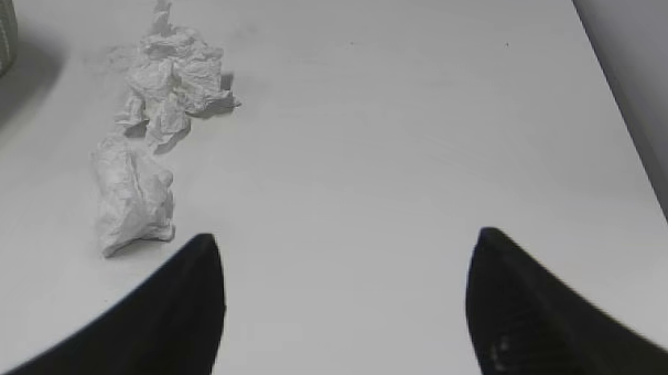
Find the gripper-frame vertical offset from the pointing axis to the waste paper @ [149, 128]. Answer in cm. Move the gripper 7.3 cm down.
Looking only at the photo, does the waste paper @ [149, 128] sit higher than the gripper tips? Yes.
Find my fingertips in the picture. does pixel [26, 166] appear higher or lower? In the picture, pixel [26, 166] appears higher than the fingertips.
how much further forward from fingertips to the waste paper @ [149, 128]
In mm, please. Around 288 mm forward.
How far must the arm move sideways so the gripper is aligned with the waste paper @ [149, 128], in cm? About 14.6 cm left, I think.
